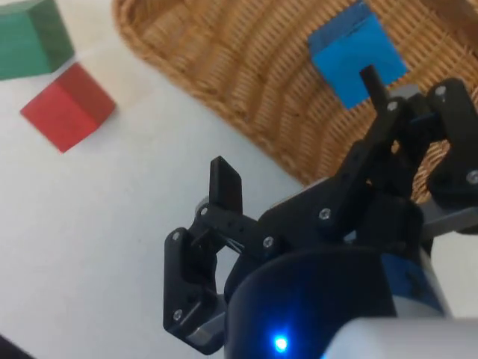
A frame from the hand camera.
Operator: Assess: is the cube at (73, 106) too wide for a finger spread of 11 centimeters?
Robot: nope
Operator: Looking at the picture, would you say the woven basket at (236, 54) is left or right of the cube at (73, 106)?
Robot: right
